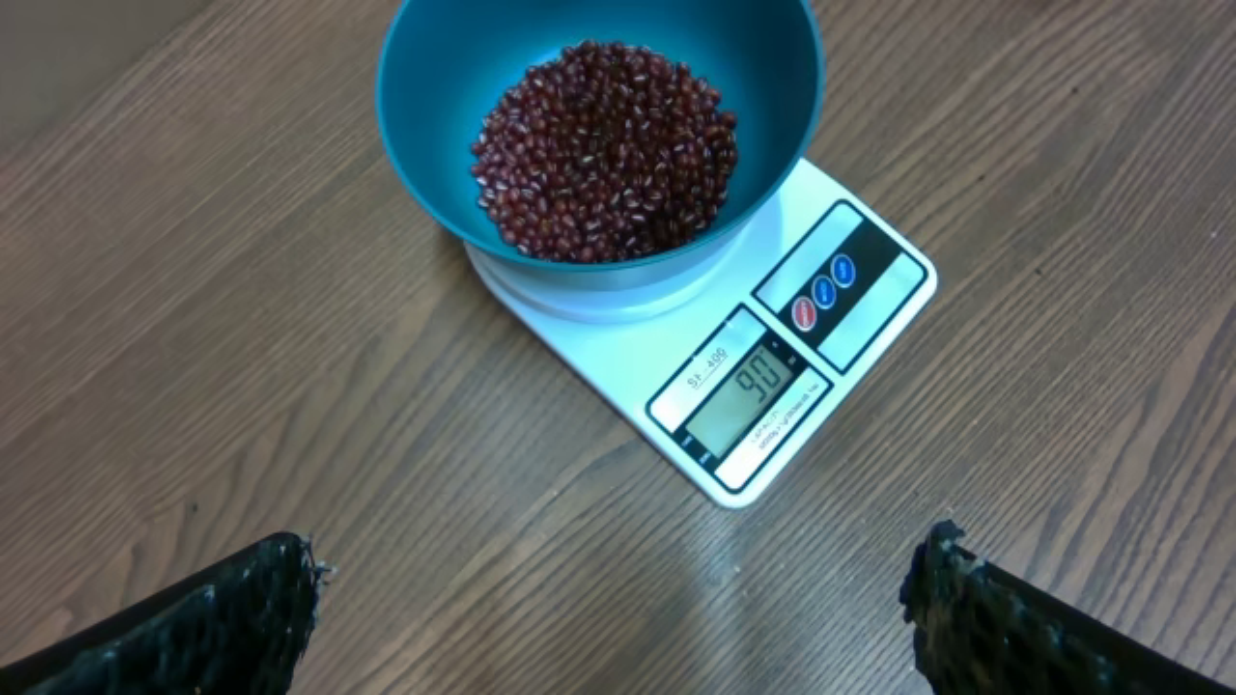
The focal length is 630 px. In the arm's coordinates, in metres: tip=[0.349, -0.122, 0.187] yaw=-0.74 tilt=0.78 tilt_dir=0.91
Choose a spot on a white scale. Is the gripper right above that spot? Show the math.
White scale: pixel (727, 350)
Where the gripper would land: (650, 561)
Error right in the picture ≈ 0.035 m
Error up in the picture ≈ 0.090 m
Picture right, in the arm's axes = (cos(yaw), sin(yaw)) = (cos(-0.74), sin(-0.74)) = (0.738, -0.674)
Picture up, in the arm's axes = (-sin(yaw), cos(yaw)) = (0.674, 0.738)
Move = error right × picture right + error up × picture up = 0.035 × (0.738, -0.674) + 0.090 × (0.674, 0.738) = (0.086, 0.043) m
Goal = tip + move = (0.349, -0.122) + (0.086, 0.043) = (0.435, -0.079) m
Length of the move = √(0.086² + 0.043²) = 0.096 m
Lined up (within 0.02 m)? 0.096 ≥ 0.02, so no
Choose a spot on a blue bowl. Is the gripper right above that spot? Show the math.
Blue bowl: pixel (460, 49)
Where the gripper would land: (650, 561)
Error right in the picture ≈ -0.081 m
Error up in the picture ≈ 0.215 m
Picture right, in the arm's axes = (cos(yaw), sin(yaw)) = (cos(-0.74), sin(-0.74)) = (0.738, -0.674)
Picture up, in the arm's axes = (-sin(yaw), cos(yaw)) = (0.674, 0.738)
Move = error right × picture right + error up × picture up = -0.081 × (0.738, -0.674) + 0.215 × (0.674, 0.738) = (0.085, 0.213) m
Goal = tip + move = (0.349, -0.122) + (0.085, 0.213) = (0.434, 0.091) m
Length of the move = √(0.085² + 0.213²) = 0.229 m
Lined up (within 0.02 m)? 0.229 ≥ 0.02, so no
